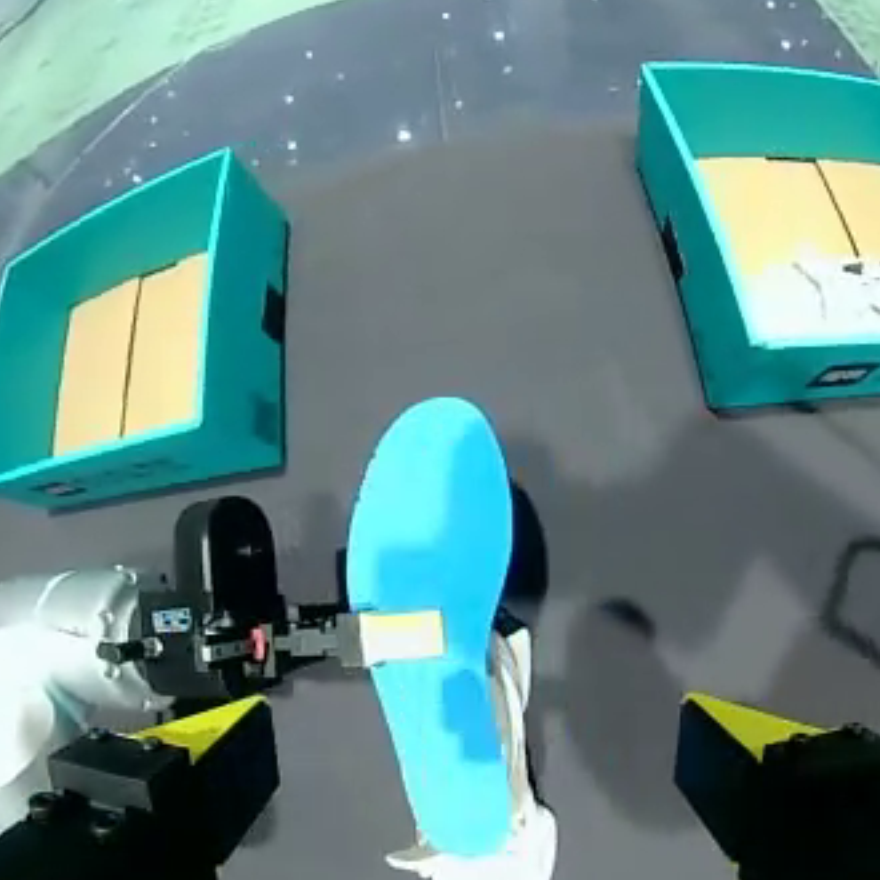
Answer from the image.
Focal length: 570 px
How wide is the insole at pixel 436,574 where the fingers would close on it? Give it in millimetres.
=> 65
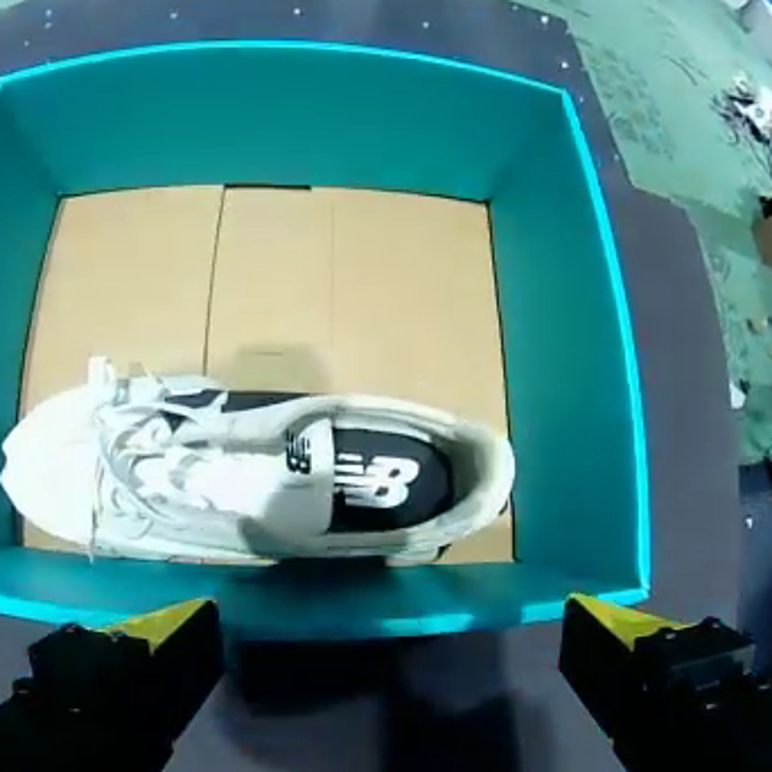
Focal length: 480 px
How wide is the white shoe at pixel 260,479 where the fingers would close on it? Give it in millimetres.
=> 78
